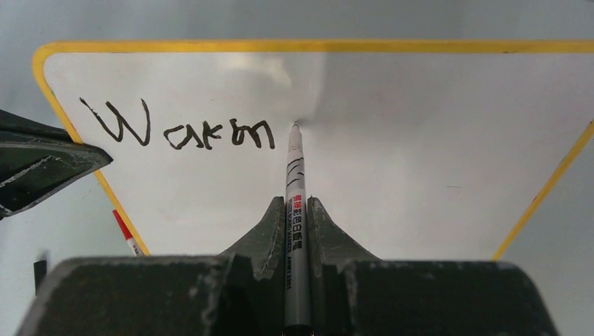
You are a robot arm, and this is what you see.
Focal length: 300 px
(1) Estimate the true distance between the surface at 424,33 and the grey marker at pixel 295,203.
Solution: About 371 millimetres
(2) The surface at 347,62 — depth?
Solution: About 172 millimetres
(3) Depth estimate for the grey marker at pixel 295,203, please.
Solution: About 126 millimetres
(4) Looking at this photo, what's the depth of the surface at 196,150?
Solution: About 218 millimetres
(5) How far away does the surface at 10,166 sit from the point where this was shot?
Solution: About 203 millimetres
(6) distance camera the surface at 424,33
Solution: About 395 millimetres
